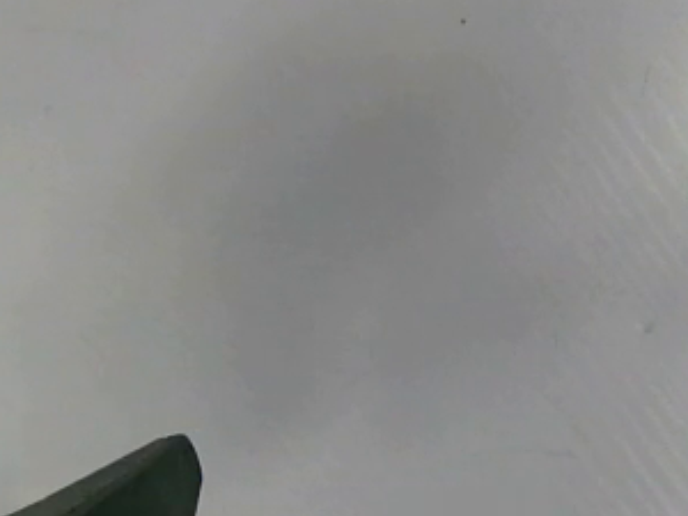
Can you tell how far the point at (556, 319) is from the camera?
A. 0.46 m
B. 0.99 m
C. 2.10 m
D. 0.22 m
D
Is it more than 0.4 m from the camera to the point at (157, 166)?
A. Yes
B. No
B
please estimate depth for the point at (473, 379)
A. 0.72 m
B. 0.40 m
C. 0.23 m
C
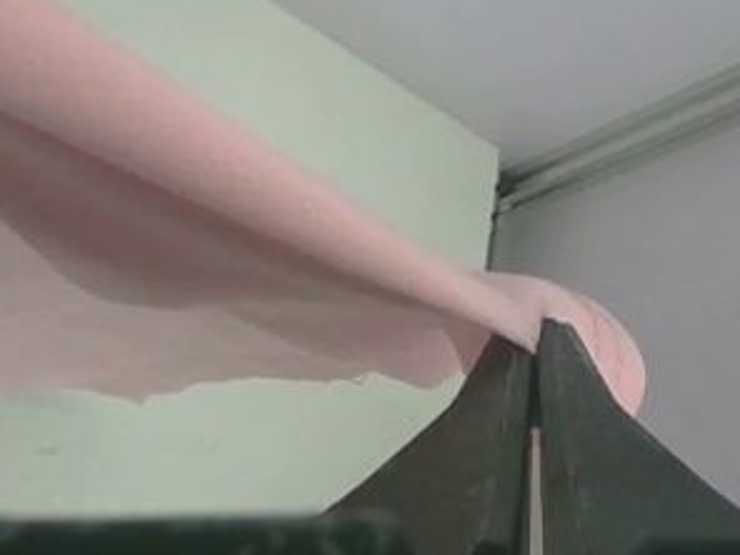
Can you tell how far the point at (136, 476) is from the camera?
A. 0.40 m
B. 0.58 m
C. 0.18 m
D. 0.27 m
B
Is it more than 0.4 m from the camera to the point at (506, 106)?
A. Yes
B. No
A
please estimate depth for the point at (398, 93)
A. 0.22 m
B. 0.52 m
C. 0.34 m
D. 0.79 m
D
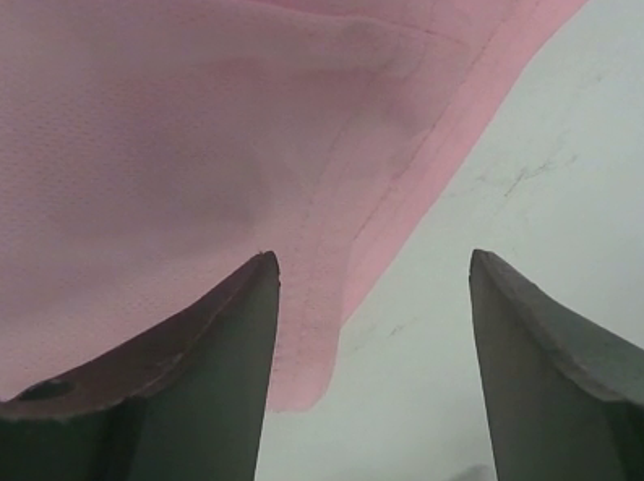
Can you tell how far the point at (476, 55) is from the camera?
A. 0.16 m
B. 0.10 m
A
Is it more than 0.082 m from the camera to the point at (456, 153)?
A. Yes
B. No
A
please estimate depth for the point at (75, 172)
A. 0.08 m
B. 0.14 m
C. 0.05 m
B
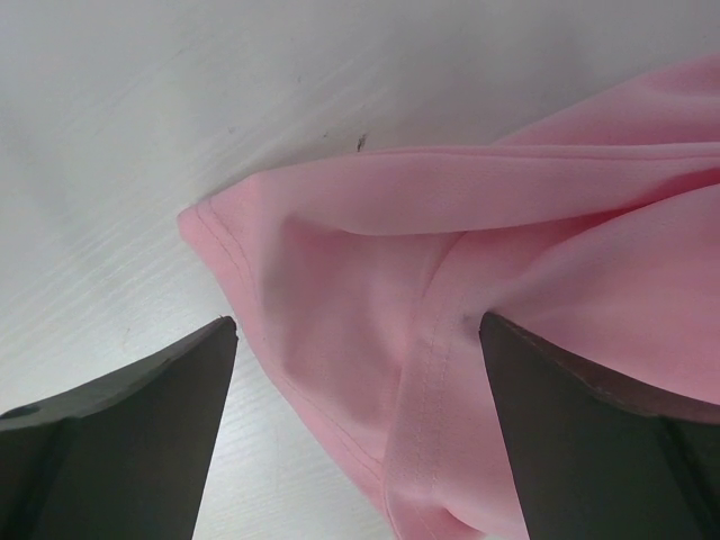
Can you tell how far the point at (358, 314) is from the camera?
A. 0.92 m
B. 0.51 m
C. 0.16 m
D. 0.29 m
C
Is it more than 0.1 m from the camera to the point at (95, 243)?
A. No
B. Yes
B
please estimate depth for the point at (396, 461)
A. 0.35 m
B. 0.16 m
B
